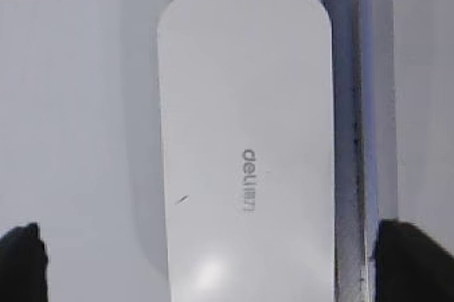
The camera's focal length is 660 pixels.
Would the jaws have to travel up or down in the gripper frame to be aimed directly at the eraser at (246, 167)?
down

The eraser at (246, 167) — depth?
236 mm

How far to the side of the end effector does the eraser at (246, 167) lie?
right by 15 mm

